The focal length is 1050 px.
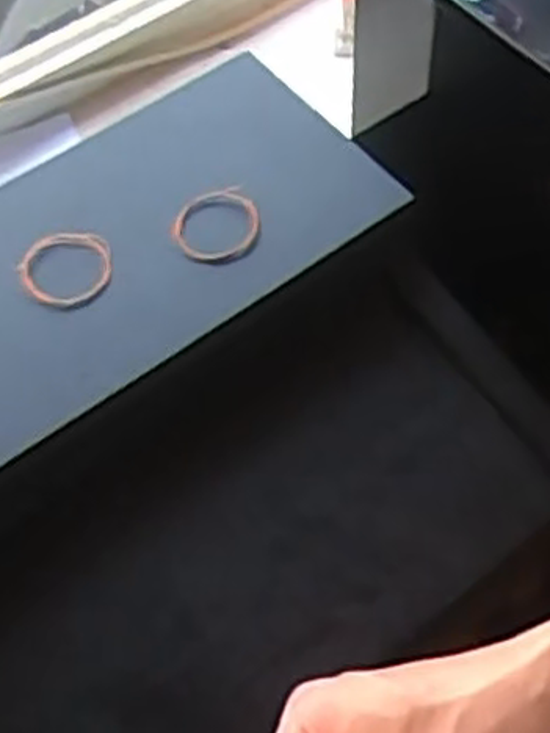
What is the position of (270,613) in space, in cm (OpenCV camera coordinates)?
(-0.3, 15.7, 67.4)

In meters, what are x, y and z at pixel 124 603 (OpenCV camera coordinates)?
(-0.094, 0.148, 0.660)

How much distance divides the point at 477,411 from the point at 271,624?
0.652 ft

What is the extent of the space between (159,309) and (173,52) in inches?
19.95

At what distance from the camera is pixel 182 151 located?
756 mm

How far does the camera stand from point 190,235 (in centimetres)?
73.0

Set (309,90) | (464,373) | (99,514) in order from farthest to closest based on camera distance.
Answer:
(309,90)
(464,373)
(99,514)

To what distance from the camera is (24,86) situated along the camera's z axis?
3.418 ft

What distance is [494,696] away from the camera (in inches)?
14.72

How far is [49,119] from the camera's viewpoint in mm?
1056

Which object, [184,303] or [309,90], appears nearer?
[184,303]

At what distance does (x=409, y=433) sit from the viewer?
709mm

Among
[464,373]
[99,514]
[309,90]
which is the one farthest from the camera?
[309,90]

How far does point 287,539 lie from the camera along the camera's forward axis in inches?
26.97

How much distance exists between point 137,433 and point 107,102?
53.9cm

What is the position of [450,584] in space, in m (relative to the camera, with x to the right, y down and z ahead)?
(0.113, 0.141, 0.687)

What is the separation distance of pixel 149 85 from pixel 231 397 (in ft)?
1.791

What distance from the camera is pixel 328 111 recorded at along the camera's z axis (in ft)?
3.690

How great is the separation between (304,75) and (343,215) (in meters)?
0.427

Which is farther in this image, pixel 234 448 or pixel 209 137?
pixel 209 137

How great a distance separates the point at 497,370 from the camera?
74.5 cm

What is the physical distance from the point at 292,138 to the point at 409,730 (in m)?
0.494
